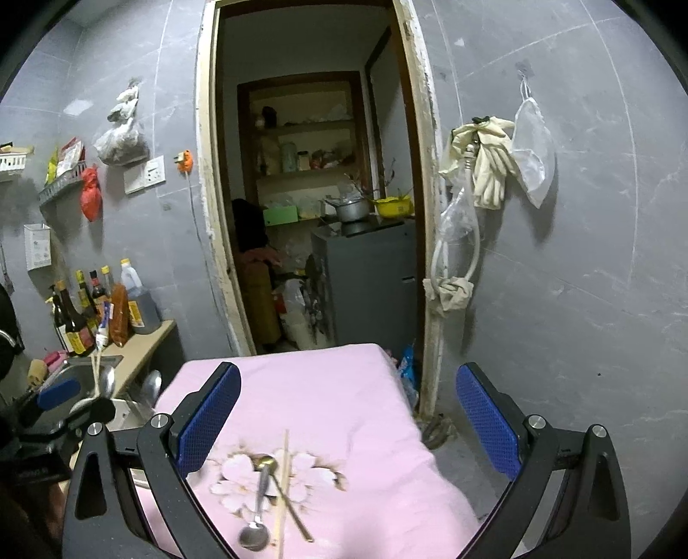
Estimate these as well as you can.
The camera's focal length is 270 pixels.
Which has the lower depth value, the spot at column 414, row 106 or the spot at column 368, row 313? The spot at column 414, row 106
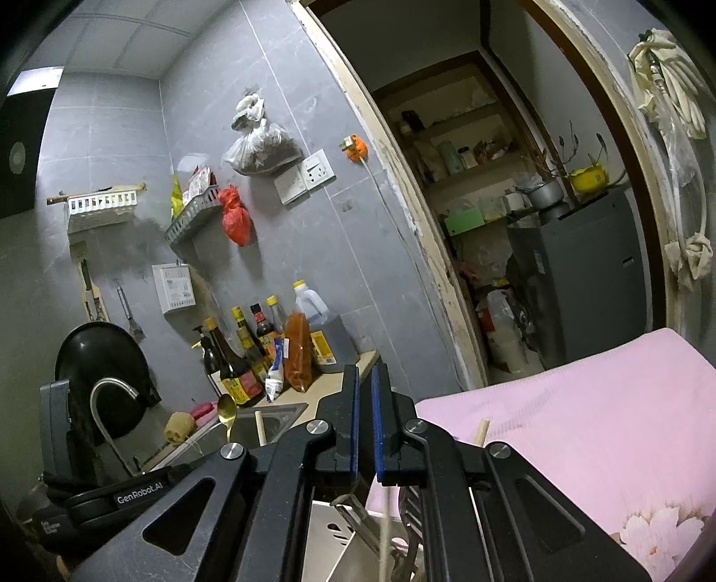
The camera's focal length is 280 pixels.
Which has the lower depth value, the steel holder at column 331, row 528 or the pink cloth at column 581, row 411? The steel holder
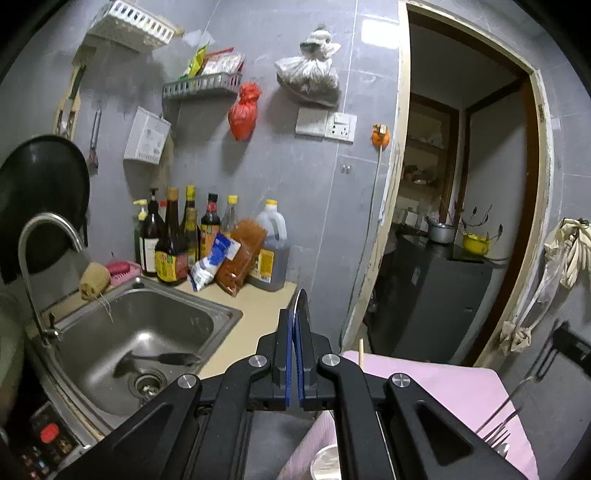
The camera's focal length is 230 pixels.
Which has the lower depth value, the metal spoon at column 300, row 301 or the open doorway at column 461, row 221? The metal spoon
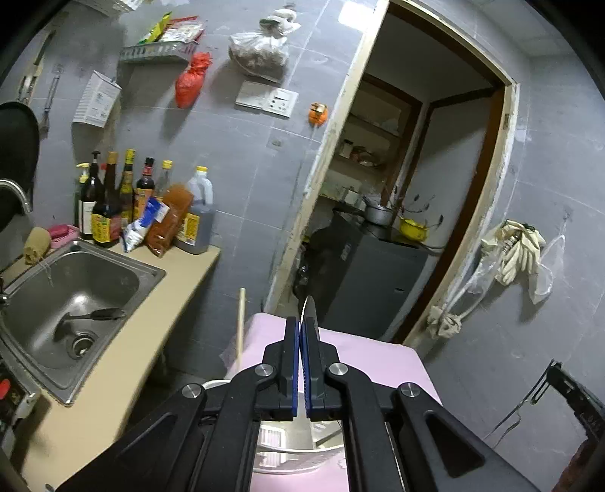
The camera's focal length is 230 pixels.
Which has the lower depth value, the spot at column 447, row 314 or the silver spoon at column 310, row 310? The silver spoon at column 310, row 310
